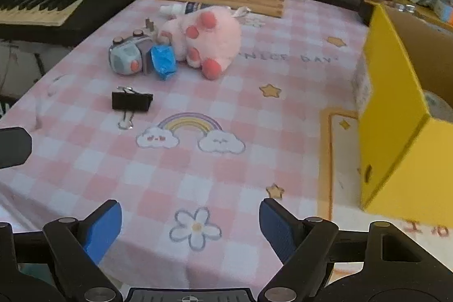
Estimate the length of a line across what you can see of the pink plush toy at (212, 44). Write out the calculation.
True span ~ 8.0 cm
Endpoints: (187, 14), (229, 64)
Apparent span = sqrt((229 - 187)**2 + (64 - 14)**2) = 65 px
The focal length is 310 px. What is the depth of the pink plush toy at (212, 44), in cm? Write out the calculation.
Distance = focal length * true span / apparent span = 310 * 8.0 / 65 = 38.2 cm
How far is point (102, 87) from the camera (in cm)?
36.5
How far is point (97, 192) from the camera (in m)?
0.260
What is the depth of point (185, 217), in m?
0.244
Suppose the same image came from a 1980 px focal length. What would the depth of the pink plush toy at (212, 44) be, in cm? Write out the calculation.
Distance = focal length * true span / apparent span = 1980 * 8.0 / 65 = 243.7 cm
